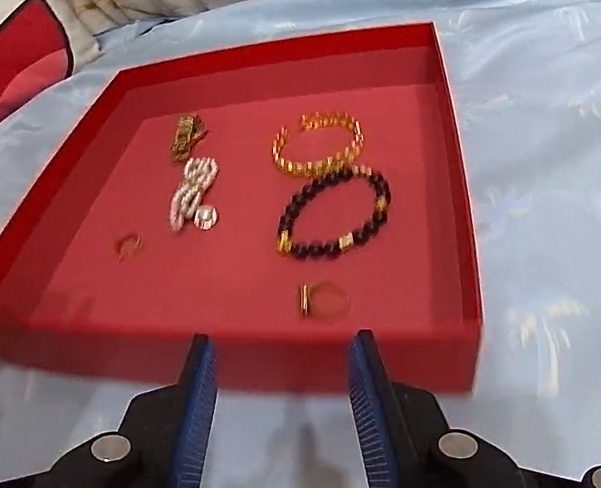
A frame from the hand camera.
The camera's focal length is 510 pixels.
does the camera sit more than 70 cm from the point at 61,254 no
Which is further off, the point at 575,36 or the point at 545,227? the point at 575,36
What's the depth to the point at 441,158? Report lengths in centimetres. about 29.1 cm
